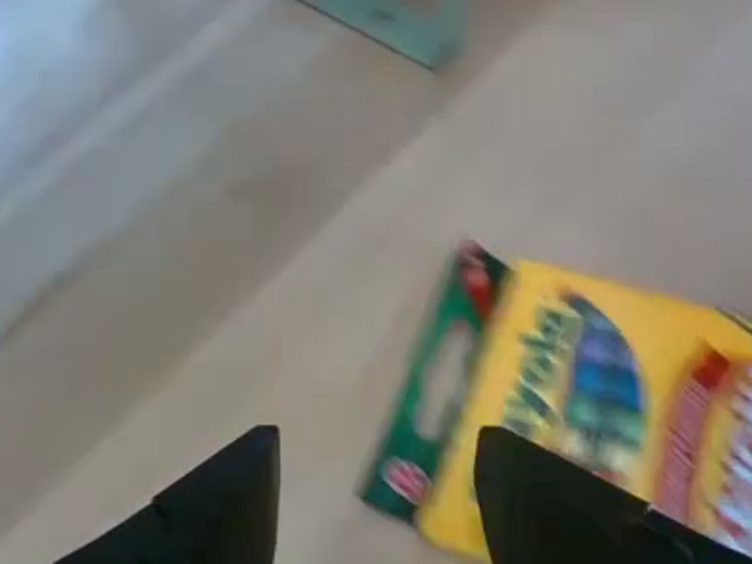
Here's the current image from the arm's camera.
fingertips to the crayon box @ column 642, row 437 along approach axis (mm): 24
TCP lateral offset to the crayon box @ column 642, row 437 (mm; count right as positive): 60
